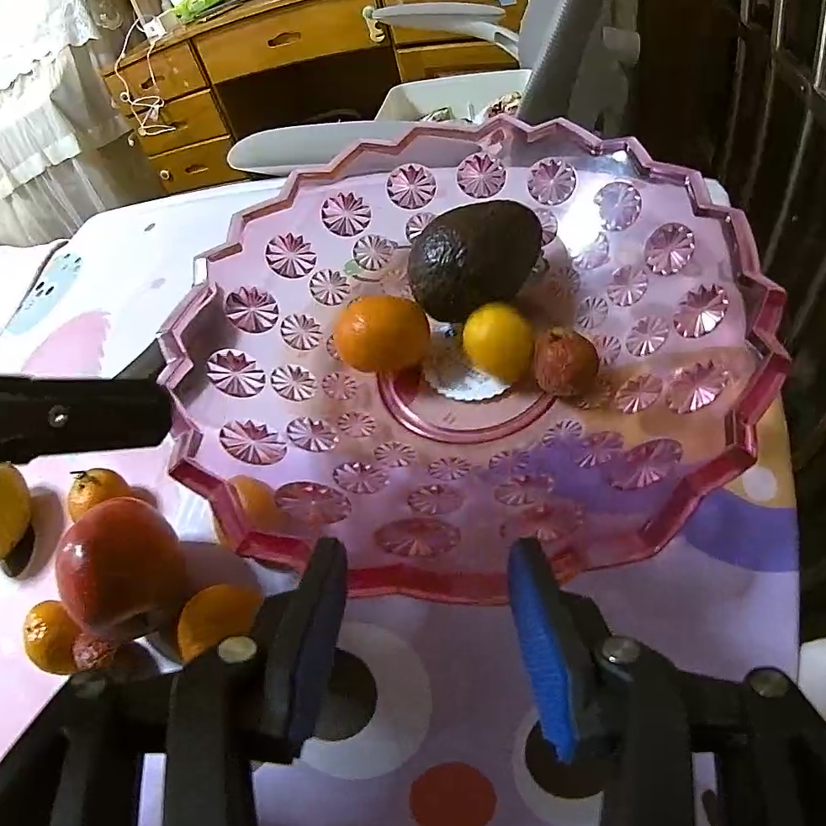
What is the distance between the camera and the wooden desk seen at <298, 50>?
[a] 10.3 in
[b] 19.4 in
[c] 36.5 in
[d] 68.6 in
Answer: [c] 36.5 in
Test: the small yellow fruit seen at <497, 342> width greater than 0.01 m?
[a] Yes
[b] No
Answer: [a] Yes
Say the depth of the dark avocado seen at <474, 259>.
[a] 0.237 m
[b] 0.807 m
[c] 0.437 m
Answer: [a] 0.237 m
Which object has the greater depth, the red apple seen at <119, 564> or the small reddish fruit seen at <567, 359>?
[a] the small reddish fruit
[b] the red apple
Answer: [a] the small reddish fruit
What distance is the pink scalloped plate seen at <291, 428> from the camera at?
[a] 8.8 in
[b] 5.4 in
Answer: [a] 8.8 in
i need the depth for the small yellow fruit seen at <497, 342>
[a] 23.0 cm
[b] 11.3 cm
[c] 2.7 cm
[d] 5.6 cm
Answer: [a] 23.0 cm
